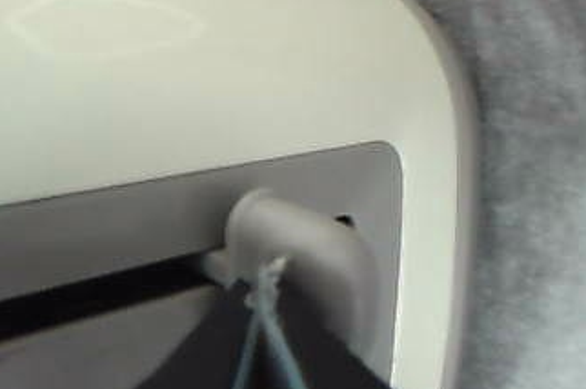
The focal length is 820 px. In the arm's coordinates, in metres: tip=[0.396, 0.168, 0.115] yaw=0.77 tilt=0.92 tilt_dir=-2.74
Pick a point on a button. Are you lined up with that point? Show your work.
Button: at (293, 240)
Spot straight below the gripper: (365, 312)
Error right in the image ~ -0.009 m
Error up in the image ~ 0.011 m
Image right, in the arm's axes = (cos(yaw), sin(yaw)) = (cos(0.77), sin(0.77)) = (0.718, 0.696)
Image up, in the arm's axes = (-sin(yaw), cos(yaw)) = (-0.696, 0.718)
Move = error right * image right + error up * image up = -0.009 * (0.718, 0.696) + 0.011 * (-0.696, 0.718) = (-0.014, 0.002) m
Target = tip + move = (0.396, 0.168) + (-0.014, 0.002) = (0.382, 0.170) m
Distance to move = sqrt((-0.014)**2 + 0.002**2) = 0.014 m
Lined up (within 0.02 m)? 0.014 < 0.02, so yes
